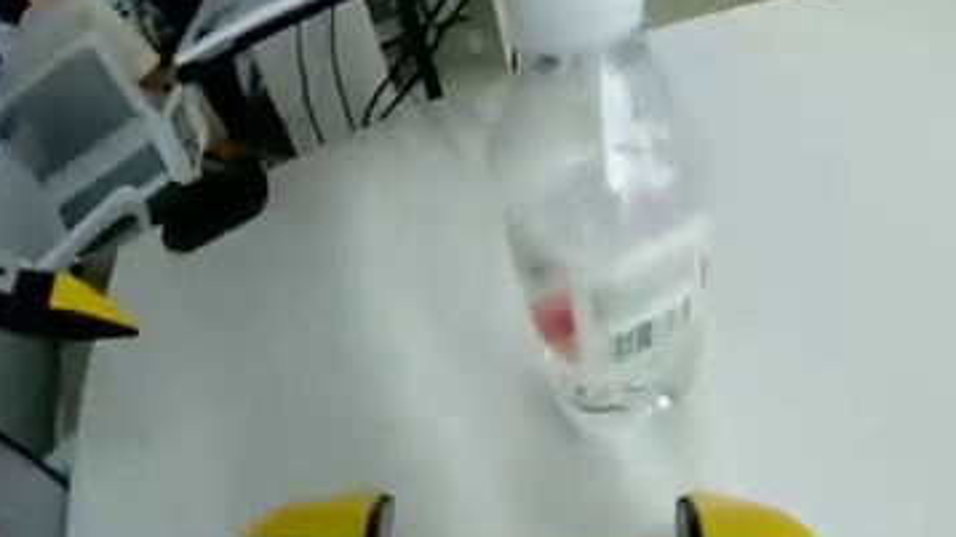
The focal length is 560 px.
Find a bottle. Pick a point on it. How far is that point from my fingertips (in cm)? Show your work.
Where the fingertips would meet: at (572, 483), depth ≈ 12.8 cm
Bottle: at (599, 177), depth ≈ 12.8 cm
Ahead = object depth - fingertip depth = 12.8 - 12.8 = 0.0 cm
Right of the fingertips ≈ 0.6 cm
Down from the fingertips ≈ -7.3 cm
Total distance = sqrt(ahead^2 + right^2 + down^2) = sqrt(0.0^2 + 0.6^2 + (-7.3)^2) = 7.3 cm
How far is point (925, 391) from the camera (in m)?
0.194
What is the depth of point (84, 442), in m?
0.255
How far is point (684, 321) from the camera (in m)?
0.165
